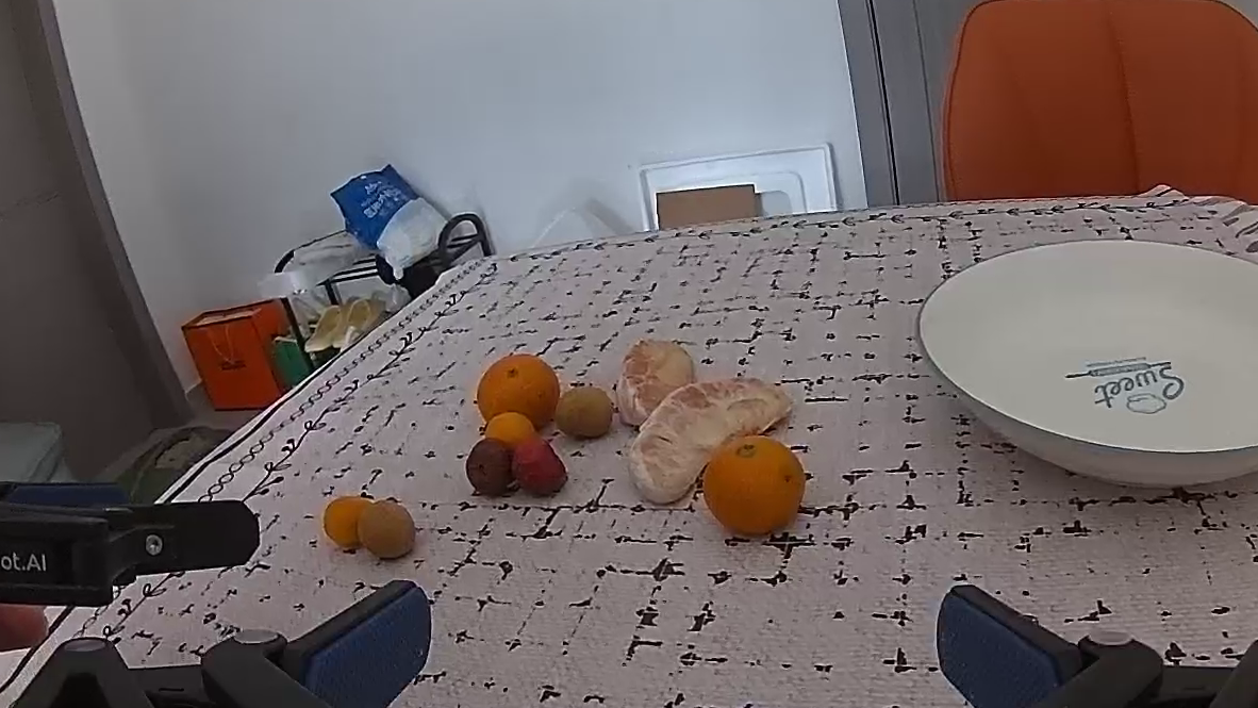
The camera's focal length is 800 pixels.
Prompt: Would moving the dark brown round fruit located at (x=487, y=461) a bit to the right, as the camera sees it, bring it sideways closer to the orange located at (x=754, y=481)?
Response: yes

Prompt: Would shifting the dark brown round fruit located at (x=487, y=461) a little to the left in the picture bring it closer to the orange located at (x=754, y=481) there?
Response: no

